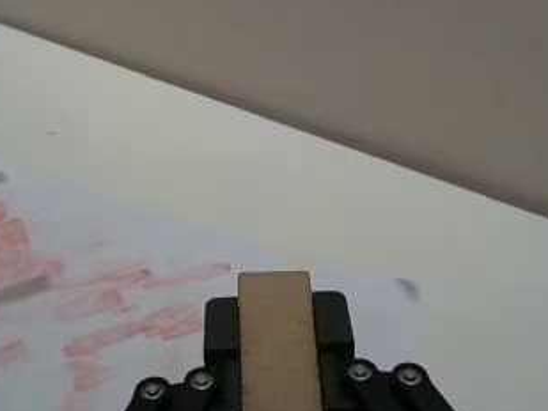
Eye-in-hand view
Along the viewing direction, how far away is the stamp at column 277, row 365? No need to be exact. 15 cm.
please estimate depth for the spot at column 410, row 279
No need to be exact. 35 cm, roughly.
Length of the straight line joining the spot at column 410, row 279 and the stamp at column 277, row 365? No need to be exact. They're about 20 cm apart.
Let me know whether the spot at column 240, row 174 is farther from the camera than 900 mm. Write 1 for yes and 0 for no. 0
